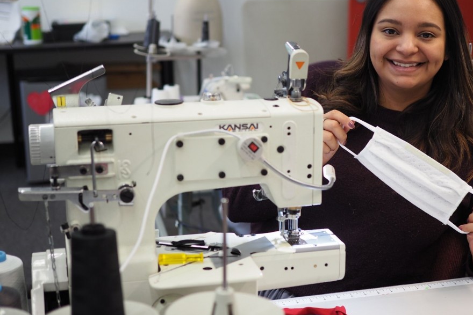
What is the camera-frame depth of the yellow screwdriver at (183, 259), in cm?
127.1
